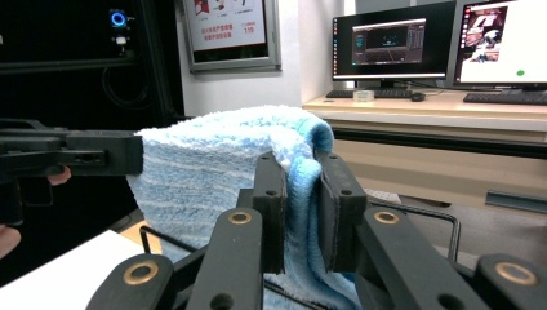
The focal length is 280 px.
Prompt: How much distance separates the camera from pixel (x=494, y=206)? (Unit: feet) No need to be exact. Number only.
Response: 4

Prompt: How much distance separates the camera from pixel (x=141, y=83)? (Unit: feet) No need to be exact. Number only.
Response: 5

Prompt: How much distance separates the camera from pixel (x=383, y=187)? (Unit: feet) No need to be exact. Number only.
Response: 5

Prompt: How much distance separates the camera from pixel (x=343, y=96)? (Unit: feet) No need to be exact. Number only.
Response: 5

